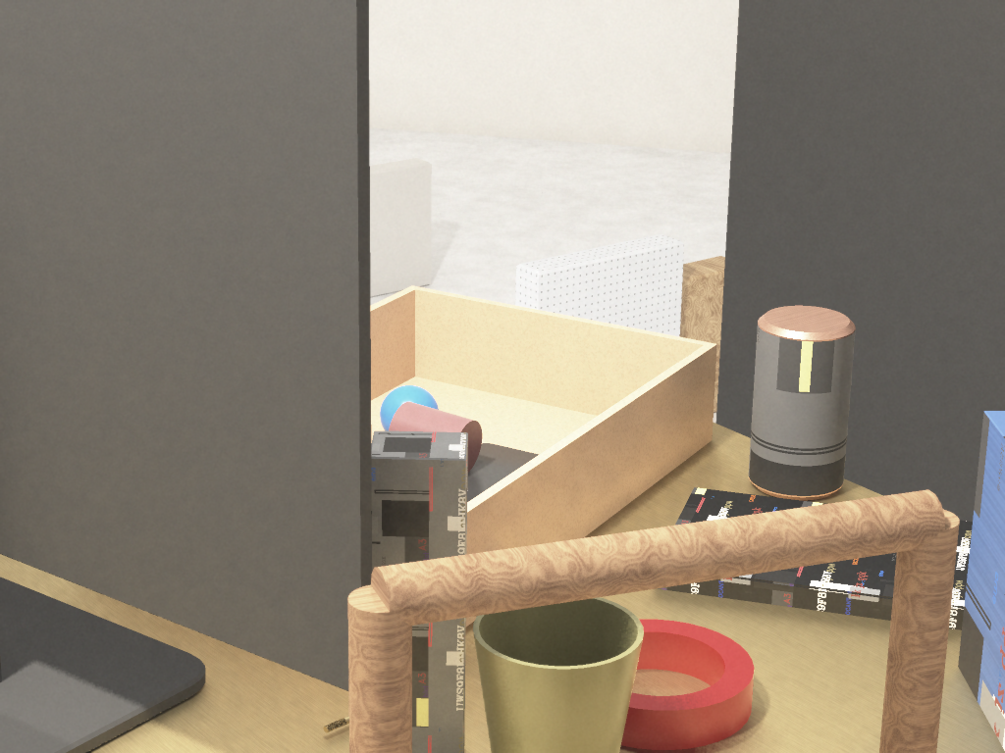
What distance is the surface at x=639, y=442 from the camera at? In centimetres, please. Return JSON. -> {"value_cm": 143.3}
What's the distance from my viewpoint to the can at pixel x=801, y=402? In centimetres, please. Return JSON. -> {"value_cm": 141.7}
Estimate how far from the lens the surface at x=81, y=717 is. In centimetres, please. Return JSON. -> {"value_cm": 112.8}
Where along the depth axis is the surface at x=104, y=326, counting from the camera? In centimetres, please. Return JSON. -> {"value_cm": 103.4}
